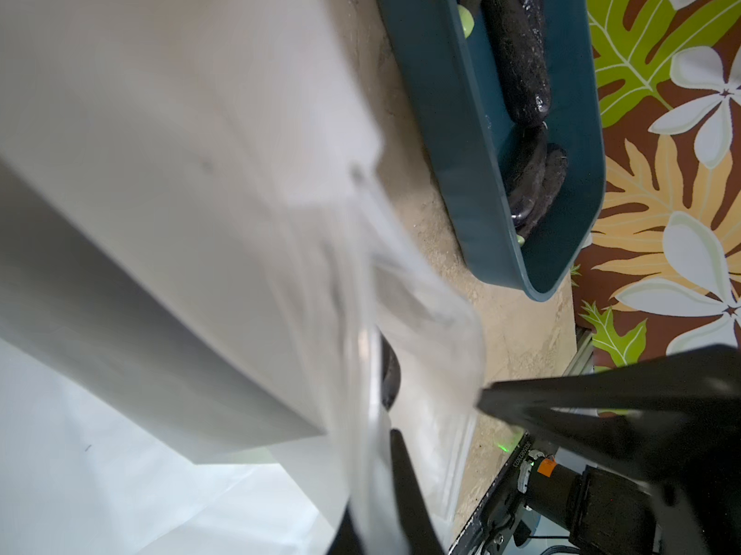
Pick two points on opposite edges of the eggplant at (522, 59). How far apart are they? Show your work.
Real span ≈ 4.6 cm
Endpoints: (497, 66), (543, 55)
Apparent span = √((543 − 497)² + (66 − 55)²) = 47 px
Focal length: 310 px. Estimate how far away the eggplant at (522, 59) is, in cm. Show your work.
Depth = focal length × real span / apparent span = 310 × 4.6 / 47 = 30.3 cm
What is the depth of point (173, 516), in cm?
16.4
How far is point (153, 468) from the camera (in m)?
0.157
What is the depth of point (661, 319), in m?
0.514
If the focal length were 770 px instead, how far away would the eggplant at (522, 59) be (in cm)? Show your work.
Depth = focal length × real span / apparent span = 770 × 4.6 / 47 = 75.4 cm
